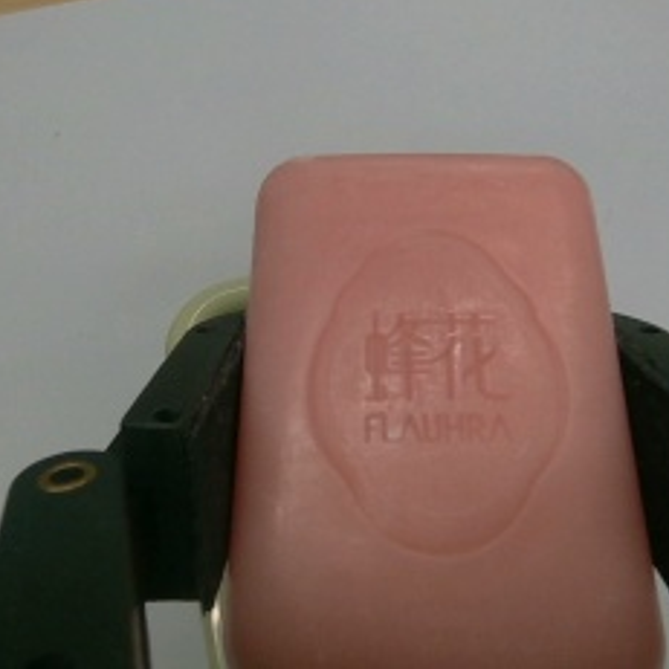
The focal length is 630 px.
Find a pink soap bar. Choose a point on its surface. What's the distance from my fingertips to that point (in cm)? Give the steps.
Where the fingertips would meet: at (410, 357), depth ≈ 11.2 cm
Pink soap bar: at (441, 545), depth ≈ 6.5 cm
Ahead = object depth - fingertip depth = 6.5 - 11.2 = -4.7 cm
Right of the fingertips ≈ -0.1 cm
Down from the fingertips ≈ 1.7 cm
Distance = √(ahead² + right² + down²) = √((-4.7)² + (-0.1)² + 1.7²) = 5.0 cm
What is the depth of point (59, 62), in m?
0.27
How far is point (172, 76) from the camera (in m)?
0.26
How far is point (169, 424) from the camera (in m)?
0.06
